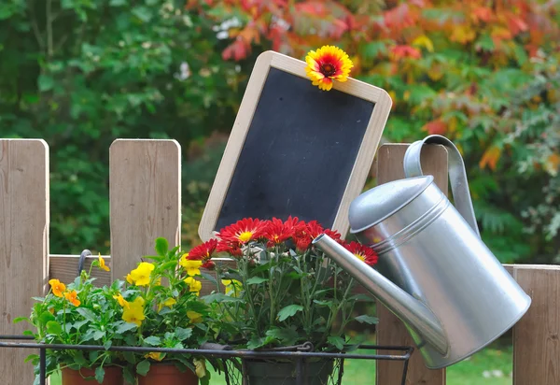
Query: How far from the camera would you say the metal watering can seen at column 431, row 263 is?
Result: 1.58 m
Query: Can you tell how far the wooden plank seen at column 143, row 199 is from the camera?
Result: 1.84 m
Query: The watering can handle seen at column 453, row 175 is how far from the camera?
Result: 1.73 m
Query: Depth of the watering can spout seen at column 389, row 295 from the viewer?
Result: 1.56 m
Query: How far does the wooden frame of chalkboard seen at column 335, row 147 lie from the point of view of this shot?
Result: 1.78 m
Query: how far away is the point at column 449, row 252 from the camera in this shot
Result: 1.58 m
Query: More than 0.8 m between the camera and the watering can lid seen at column 385, row 201?
Result: yes
